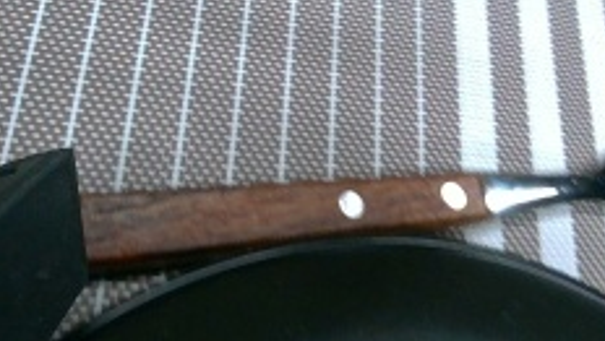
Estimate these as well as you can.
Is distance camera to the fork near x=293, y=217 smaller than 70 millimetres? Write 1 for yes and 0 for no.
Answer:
0
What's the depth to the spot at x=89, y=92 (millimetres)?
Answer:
About 138 millimetres from the camera.
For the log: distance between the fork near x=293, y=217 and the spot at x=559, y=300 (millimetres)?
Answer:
My estimate is 60 millimetres.
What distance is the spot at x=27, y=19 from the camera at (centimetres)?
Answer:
14.0 centimetres or so.
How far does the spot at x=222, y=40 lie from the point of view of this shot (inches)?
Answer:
The depth is 5.9 inches.
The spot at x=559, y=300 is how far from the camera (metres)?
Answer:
Maybe 0.121 metres.
